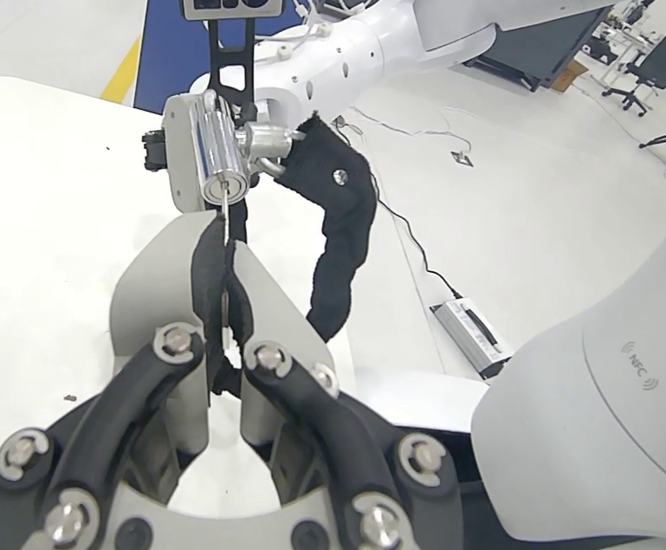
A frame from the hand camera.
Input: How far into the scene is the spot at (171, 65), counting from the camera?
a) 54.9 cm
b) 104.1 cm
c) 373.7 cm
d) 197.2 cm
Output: b
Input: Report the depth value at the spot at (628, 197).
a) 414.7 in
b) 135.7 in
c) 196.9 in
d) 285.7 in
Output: b
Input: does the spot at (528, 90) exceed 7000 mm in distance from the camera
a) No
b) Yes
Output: a
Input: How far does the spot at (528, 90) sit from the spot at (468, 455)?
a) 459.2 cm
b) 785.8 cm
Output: a
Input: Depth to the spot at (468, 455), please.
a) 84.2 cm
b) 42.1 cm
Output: a
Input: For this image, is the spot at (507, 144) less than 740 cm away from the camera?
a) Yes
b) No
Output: a
